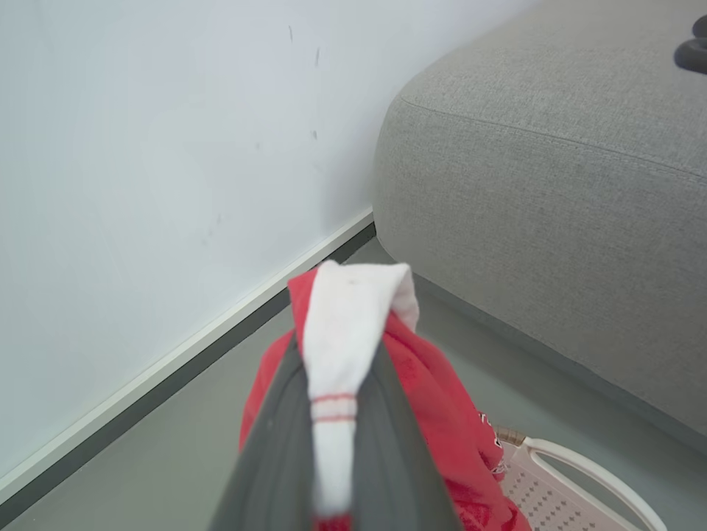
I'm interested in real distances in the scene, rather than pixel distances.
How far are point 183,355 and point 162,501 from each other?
185mm

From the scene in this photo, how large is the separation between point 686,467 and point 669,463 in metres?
0.018

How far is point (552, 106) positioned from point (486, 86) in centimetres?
7.5

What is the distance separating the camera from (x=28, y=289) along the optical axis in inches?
12.89

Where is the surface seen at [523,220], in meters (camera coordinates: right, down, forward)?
(0.157, -0.041, 0.339)

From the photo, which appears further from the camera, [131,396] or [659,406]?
[131,396]

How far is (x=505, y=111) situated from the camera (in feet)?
1.149

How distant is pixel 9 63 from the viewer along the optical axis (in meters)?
0.260

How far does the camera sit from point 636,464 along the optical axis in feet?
1.353

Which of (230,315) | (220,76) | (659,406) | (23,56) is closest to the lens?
(23,56)

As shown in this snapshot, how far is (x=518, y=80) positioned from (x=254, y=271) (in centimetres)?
40.8

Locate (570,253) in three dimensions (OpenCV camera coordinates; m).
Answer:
(0.191, -0.011, 0.321)

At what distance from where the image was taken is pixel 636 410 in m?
0.359

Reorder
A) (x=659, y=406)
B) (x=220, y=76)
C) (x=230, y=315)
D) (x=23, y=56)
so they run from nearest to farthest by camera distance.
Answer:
1. (x=23, y=56)
2. (x=659, y=406)
3. (x=220, y=76)
4. (x=230, y=315)

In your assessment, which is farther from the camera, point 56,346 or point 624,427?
point 624,427

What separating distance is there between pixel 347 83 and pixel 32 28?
1.192 feet

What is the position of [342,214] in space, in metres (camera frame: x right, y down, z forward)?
(-0.019, -0.088, 0.626)

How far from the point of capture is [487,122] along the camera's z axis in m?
0.354

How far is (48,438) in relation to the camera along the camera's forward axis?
1.303ft

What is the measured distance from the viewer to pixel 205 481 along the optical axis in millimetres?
420

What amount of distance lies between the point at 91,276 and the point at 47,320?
0.064m

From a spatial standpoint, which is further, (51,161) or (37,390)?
(37,390)

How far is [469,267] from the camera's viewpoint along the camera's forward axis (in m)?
0.402
